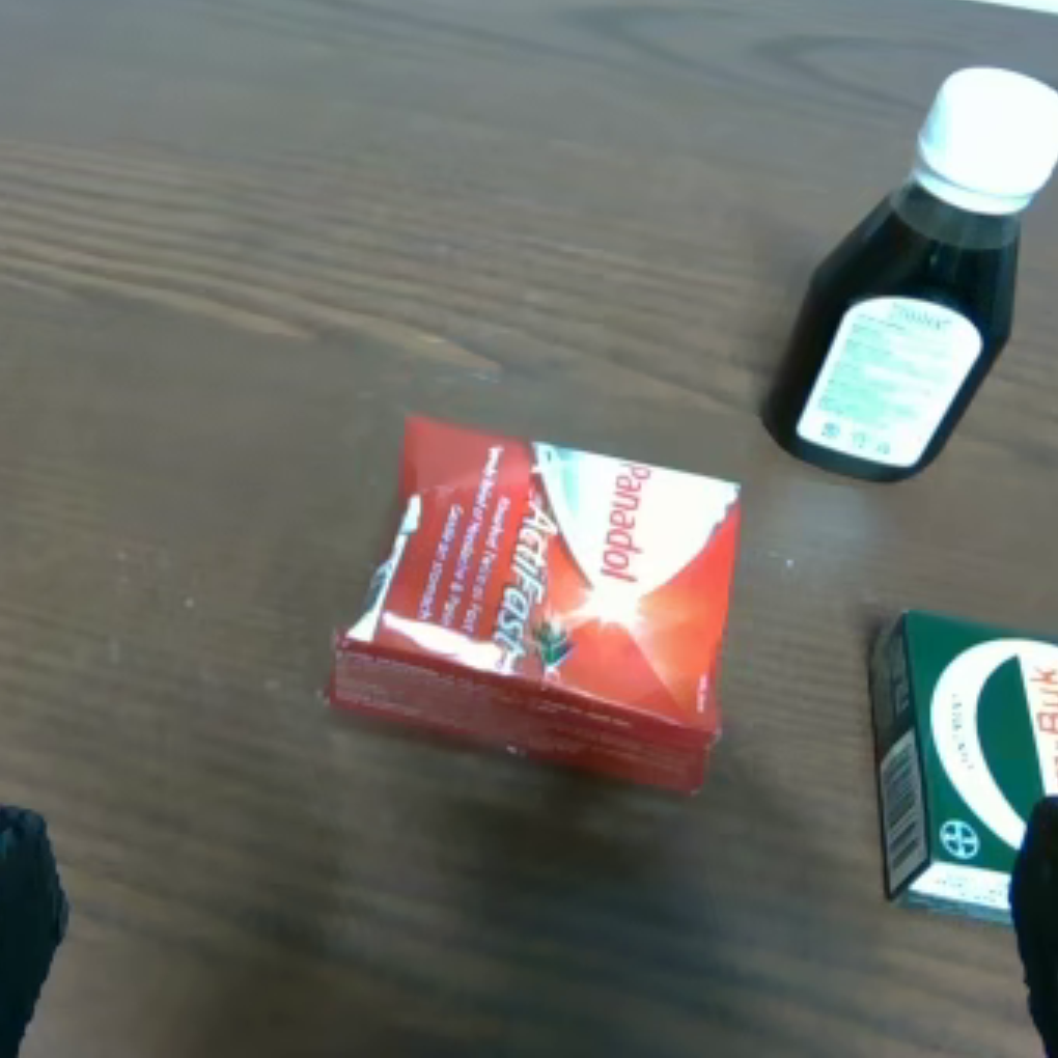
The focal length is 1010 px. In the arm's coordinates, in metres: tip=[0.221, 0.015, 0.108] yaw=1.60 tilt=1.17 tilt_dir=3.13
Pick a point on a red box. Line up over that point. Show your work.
Red box: at (552, 599)
Spot straight below the gripper: below the picture
Offset right in the picture ~ 0.019 m
Offset up in the picture ~ 0.092 m
Picture right, in the arm's axes = (cos(yaw), sin(yaw)) = (cos(1.60), sin(1.60)) = (-0.029, 1.000)
Picture up, in the arm's axes = (-sin(yaw), cos(yaw)) = (-1.000, -0.029)
Move = offset right * picture right + offset up * picture up = 0.019 * (-0.029, 1.000) + 0.092 * (-1.000, -0.029) = (-0.093, 0.016) m
New position = tip + move = (0.221, 0.015) + (-0.093, 0.016) = (0.128, 0.031) m
Distance to move = sqrt((-0.093)**2 + 0.016**2) = 0.094 m
Already lined up (within 0.02 m)? 0.094 >= 0.02, so no
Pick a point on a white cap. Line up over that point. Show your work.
White cap: at (994, 141)
Spot straight below the gripper: below the picture
Offset right in the picture ~ 0.110 m
Offset up in the picture ~ 0.173 m
Picture right, in the arm's axes = (cos(yaw), sin(yaw)) = (cos(1.60), sin(1.60)) = (-0.029, 1.000)
Picture up, in the arm's axes = (-sin(yaw), cos(yaw)) = (-1.000, -0.029)
Move = offset right * picture right + offset up * picture up = 0.110 * (-0.029, 1.000) + 0.173 * (-1.000, -0.029) = (-0.176, 0.105) m
New position = tip + move = (0.221, 0.015) + (-0.176, 0.105) = (0.045, 0.120) m
Distance to move = sqrt((-0.176)**2 + 0.105**2) = 0.205 m
Already lined up (within 0.02 m)? 0.205 >= 0.02, so no
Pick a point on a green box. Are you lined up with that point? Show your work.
Green box: at (1040, 763)
Spot straight below the gripper: below the picture
Offset right in the picture ~ 0.123 m
Offset up in the picture ~ 0.061 m
Picture right, in the arm's axes = (cos(yaw), sin(yaw)) = (cos(1.60), sin(1.60)) = (-0.029, 1.000)
Picture up, in the arm's axes = (-sin(yaw), cos(yaw)) = (-1.000, -0.029)
Move = offset right * picture right + offset up * picture up = 0.123 * (-0.029, 1.000) + 0.061 * (-1.000, -0.029) = (-0.065, 0.121) m
New position = tip + move = (0.221, 0.015) + (-0.065, 0.121) = (0.156, 0.136) m
Distance to move = sqrt((-0.065)**2 + 0.121**2) = 0.137 m
Lined up (within 0.02 m)? 0.137 >= 0.02, so no
